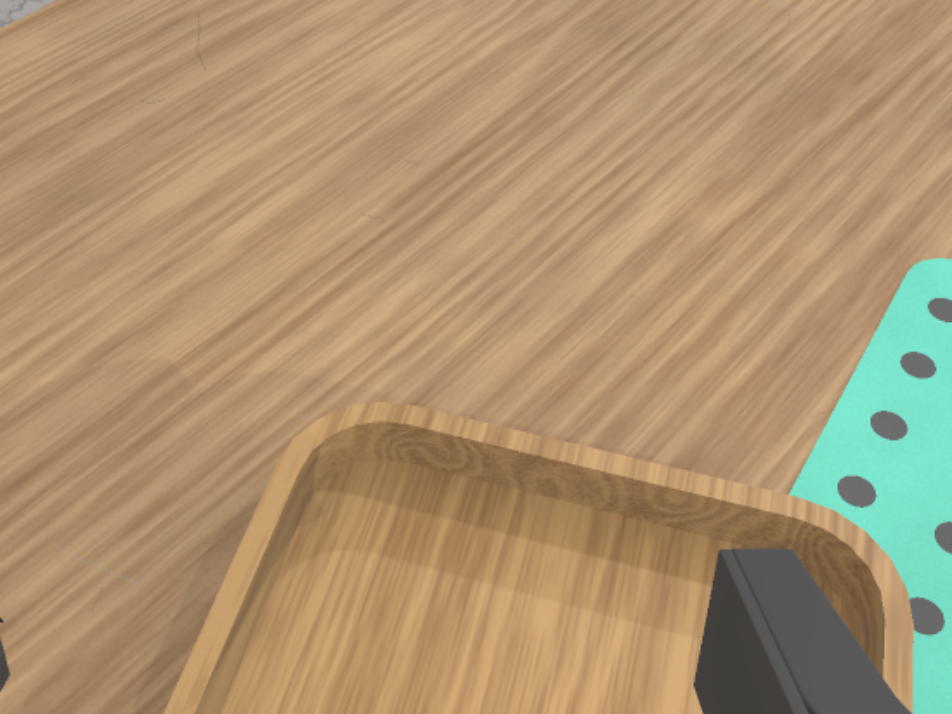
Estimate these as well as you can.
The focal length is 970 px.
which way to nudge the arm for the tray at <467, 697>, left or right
right

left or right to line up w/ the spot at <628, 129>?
right

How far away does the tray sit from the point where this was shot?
6.7 inches

